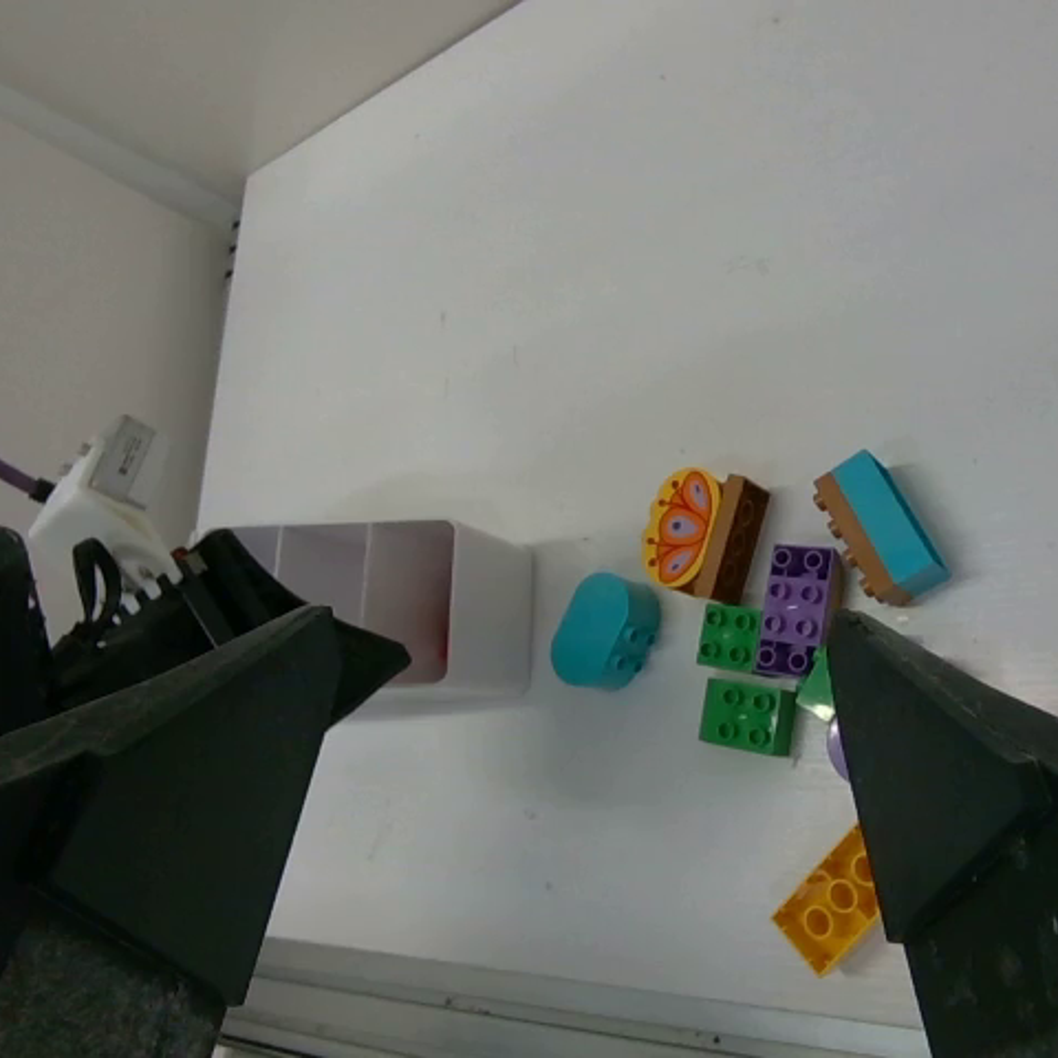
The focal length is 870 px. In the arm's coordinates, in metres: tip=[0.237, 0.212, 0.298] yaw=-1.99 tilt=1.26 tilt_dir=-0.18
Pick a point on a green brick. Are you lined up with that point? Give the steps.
Green brick: at (748, 717)
Where the gripper would land if lowered straight down: (999, 736)
Gap right in the image ≈ -0.107 m
Gap up in the image ≈ 0.011 m
Image right, in the arm's axes = (cos(yaw), sin(yaw)) = (cos(-1.99), sin(-1.99)) = (-0.407, -0.913)
Image up, in the arm's axes = (-sin(yaw), cos(yaw)) = (0.913, -0.407)
Move = gap right × image right + gap up × image up = -0.107 × (-0.407, -0.913) + 0.011 × (0.913, -0.407) = (0.054, 0.093) m
Target = tip + move = (0.237, 0.212) + (0.054, 0.093) = (0.291, 0.305) m
Distance to move = √(0.054² + 0.093²) = 0.108 m
Lined up (within 0.02 m)? 0.108 ≥ 0.02, so no
